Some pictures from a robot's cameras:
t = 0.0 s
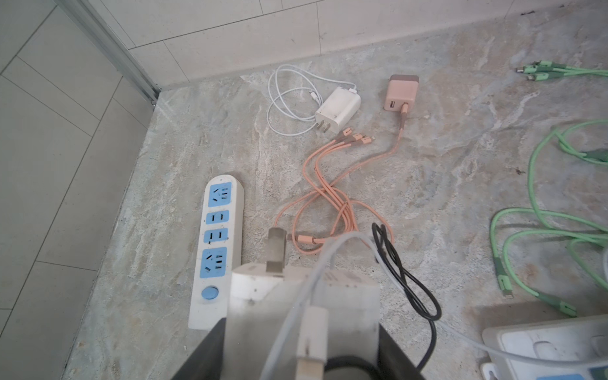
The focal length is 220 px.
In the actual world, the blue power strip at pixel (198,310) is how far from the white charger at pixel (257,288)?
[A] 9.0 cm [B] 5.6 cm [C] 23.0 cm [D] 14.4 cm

C

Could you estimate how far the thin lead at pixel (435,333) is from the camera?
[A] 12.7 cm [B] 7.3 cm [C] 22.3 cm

C

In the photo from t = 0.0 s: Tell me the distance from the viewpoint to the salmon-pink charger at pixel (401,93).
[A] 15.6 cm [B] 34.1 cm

B

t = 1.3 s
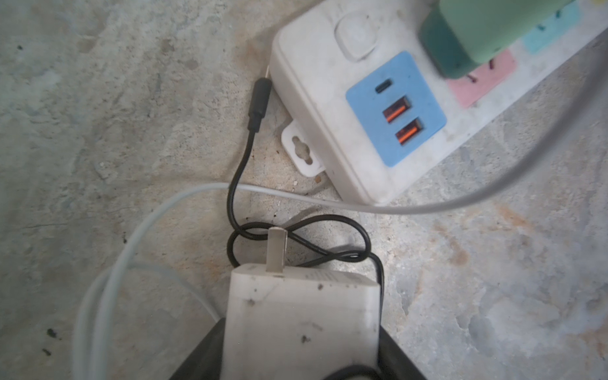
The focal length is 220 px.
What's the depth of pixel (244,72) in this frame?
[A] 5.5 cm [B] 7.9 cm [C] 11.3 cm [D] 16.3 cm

C

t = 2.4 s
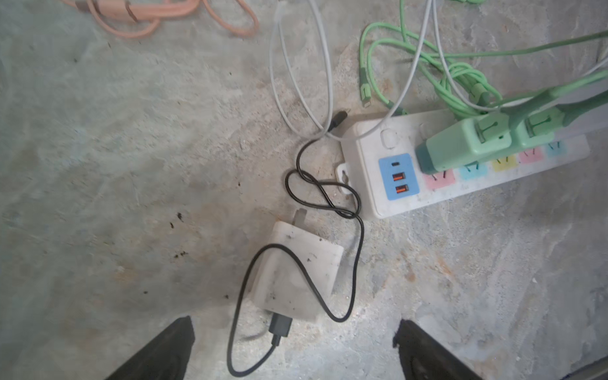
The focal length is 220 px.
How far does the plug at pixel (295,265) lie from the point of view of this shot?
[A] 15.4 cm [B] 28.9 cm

A

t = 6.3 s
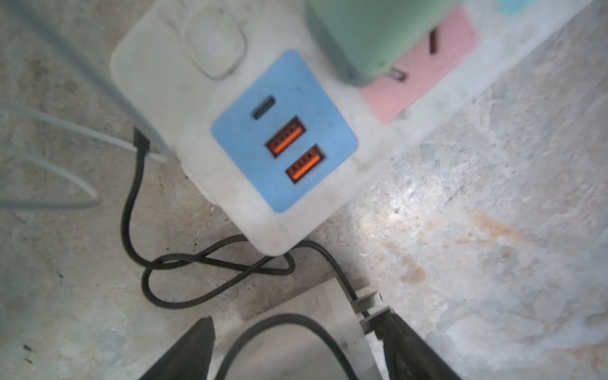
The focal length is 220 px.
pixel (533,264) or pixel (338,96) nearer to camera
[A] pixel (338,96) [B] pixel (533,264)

A

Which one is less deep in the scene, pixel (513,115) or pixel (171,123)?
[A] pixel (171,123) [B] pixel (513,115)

A

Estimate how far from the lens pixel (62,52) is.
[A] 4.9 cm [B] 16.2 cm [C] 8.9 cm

C

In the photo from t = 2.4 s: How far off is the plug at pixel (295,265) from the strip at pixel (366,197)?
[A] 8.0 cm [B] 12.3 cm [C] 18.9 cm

A

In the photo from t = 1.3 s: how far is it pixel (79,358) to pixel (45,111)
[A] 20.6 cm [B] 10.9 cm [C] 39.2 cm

B

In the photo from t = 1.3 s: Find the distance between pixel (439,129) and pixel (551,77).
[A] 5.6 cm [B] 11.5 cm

B

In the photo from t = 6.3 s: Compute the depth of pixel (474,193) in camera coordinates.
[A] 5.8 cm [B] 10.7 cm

B

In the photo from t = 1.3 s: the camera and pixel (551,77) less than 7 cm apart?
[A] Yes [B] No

B

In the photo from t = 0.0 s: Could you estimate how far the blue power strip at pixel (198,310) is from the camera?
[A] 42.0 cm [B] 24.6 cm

B

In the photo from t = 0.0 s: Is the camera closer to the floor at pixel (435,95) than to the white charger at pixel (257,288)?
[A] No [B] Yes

A

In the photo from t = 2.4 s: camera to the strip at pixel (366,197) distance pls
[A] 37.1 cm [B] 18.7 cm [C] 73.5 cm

B

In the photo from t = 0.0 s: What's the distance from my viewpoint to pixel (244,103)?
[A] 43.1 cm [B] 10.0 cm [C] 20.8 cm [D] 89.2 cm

A

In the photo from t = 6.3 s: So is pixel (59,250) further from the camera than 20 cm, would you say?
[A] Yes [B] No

B

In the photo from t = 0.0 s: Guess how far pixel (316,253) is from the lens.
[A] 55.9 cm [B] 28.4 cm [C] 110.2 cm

B

